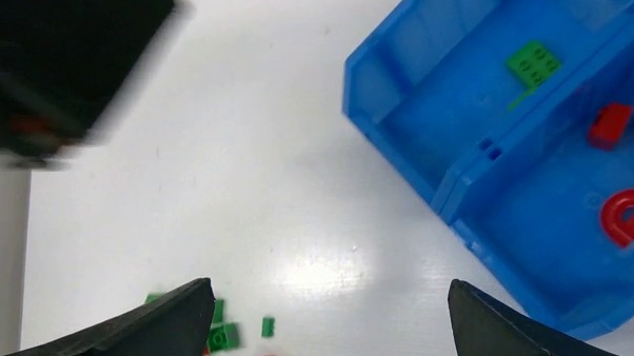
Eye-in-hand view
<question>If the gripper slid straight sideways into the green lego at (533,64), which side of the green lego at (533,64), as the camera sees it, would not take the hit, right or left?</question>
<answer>Right</answer>
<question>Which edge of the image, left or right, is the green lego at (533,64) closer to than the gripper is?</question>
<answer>Right</answer>
